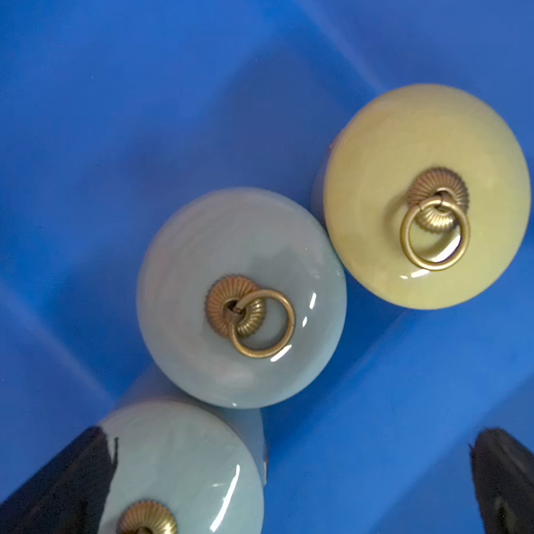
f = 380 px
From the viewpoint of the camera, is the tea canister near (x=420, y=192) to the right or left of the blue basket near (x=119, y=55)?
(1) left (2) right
(2) right

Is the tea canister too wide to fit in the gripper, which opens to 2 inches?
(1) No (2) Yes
(2) Yes

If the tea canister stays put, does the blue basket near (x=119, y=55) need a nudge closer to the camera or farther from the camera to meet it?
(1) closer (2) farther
(1) closer

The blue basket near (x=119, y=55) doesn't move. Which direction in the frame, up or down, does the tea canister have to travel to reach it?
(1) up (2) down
(1) up

